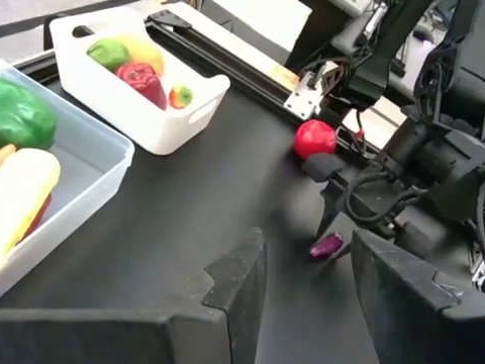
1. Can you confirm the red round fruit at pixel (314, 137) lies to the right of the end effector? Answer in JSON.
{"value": true}
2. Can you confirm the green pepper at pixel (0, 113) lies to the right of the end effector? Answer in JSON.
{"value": false}
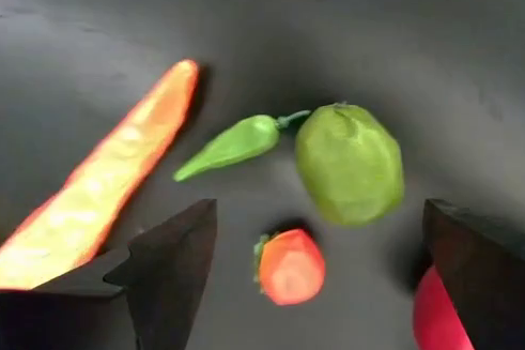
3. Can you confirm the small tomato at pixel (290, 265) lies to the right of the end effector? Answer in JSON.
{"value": false}
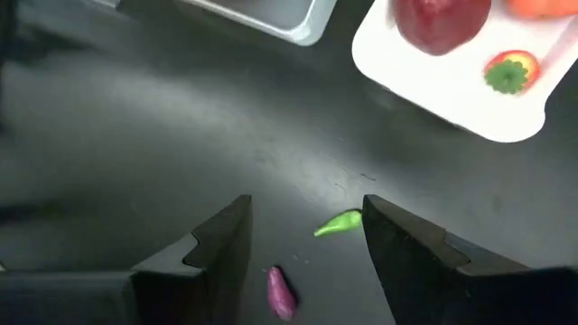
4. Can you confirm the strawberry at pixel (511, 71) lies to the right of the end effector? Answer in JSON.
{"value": true}
